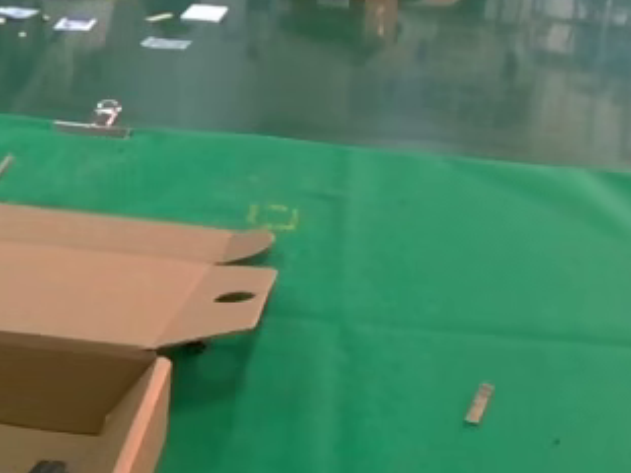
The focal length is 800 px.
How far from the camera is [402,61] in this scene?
10.895ft

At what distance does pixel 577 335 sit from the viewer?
51.8 cm

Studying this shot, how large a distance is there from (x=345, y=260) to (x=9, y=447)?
261 mm

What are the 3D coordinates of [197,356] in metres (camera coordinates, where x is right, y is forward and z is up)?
(-0.069, 0.475, -0.069)

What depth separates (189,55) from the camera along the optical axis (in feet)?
10.545

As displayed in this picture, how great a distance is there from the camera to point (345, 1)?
4.022 m

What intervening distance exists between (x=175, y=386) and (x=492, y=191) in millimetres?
351

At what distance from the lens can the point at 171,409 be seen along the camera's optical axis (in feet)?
1.436

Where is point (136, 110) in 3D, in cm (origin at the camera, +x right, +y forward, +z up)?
(-62.1, 272.4, 43.8)

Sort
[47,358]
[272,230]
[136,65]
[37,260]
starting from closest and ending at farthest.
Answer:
[47,358] < [37,260] < [272,230] < [136,65]

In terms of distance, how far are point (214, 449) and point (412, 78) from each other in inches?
113.46

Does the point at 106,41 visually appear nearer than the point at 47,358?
No

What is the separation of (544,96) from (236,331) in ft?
9.385

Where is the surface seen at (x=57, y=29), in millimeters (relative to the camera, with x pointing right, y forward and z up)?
(-1128, 3377, 903)

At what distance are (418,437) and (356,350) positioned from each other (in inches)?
3.03

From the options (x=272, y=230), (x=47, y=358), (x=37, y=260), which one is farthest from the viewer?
(x=272, y=230)

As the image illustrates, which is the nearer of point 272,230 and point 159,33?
point 272,230

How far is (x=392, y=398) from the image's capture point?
1.501ft

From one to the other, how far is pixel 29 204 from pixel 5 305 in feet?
0.674

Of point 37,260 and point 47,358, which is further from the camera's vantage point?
point 37,260

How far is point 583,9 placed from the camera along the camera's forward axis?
4.051 meters

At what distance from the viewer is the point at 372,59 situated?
332.3 cm

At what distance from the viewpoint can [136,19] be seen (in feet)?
11.656
